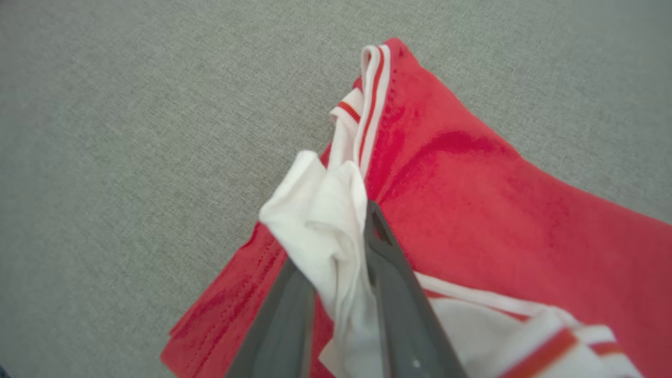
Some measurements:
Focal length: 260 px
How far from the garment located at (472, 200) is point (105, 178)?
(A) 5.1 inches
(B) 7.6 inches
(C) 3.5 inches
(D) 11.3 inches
B
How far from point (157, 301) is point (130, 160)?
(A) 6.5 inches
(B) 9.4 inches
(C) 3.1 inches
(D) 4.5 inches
C
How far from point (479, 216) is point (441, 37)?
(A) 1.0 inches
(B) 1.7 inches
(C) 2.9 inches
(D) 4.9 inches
D
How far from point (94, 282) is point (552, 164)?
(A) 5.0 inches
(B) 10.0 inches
B
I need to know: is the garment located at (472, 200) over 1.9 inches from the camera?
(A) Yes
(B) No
A
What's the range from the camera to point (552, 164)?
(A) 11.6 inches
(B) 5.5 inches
B
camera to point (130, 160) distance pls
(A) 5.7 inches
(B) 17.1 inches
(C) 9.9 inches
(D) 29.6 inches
A
